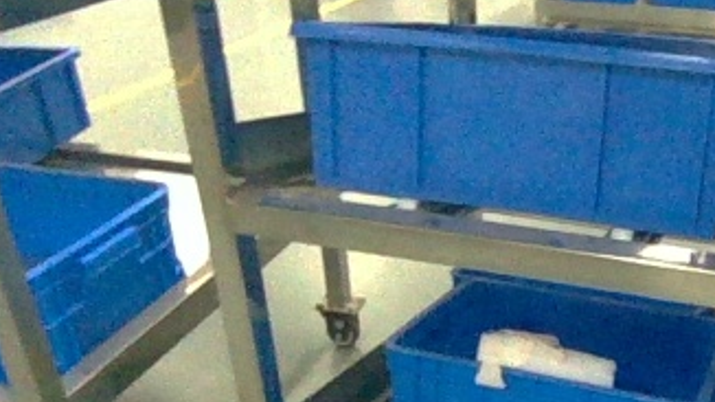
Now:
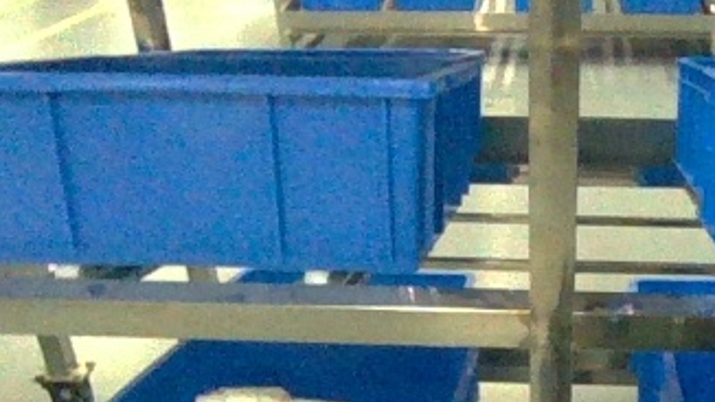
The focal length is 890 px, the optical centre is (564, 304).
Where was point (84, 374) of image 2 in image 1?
[355, 308]
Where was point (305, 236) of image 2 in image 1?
[618, 196]
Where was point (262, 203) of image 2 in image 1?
[585, 161]
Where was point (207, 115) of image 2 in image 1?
[551, 78]
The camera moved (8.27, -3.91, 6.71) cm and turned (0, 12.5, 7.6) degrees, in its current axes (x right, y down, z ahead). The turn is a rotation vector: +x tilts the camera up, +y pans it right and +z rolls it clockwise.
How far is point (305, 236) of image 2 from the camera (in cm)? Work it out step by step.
In image 1: (618, 196)
Lens distortion: small
With the camera's turn undone = (618, 196) rotated by (0, -12.5, -7.6) degrees = (408, 201)
Parallax in x = 408 − 305 = 103 px
Pixels from centre = 408 − 564 = -156 px
Depth = (focal length × move right − pixels from centre × move ahead) / parallax = (890 × 8.27 − (-156) × 6.71) / 103 = (7360.3 − (-1046.76)) / 103 = 8407.06 / 103 = 81.6 cm
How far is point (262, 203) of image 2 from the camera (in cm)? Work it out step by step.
In image 1: (585, 161)
Lens distortion: small
With the camera's turn undone = (585, 161) rotated by (0, -12.5, -7.6) degrees = (369, 169)
Parallax in x = 369 − 262 = 107 px
Pixels from centre = 369 − 564 = -195 px
Depth = (focal length × move right − pixels from centre × move ahead) / parallax = (890 × 8.27 − (-195) × 6.71) / 107 = (7360.3 − (-1308.45)) / 107 = 8668.75 / 107 = 81.0 cm
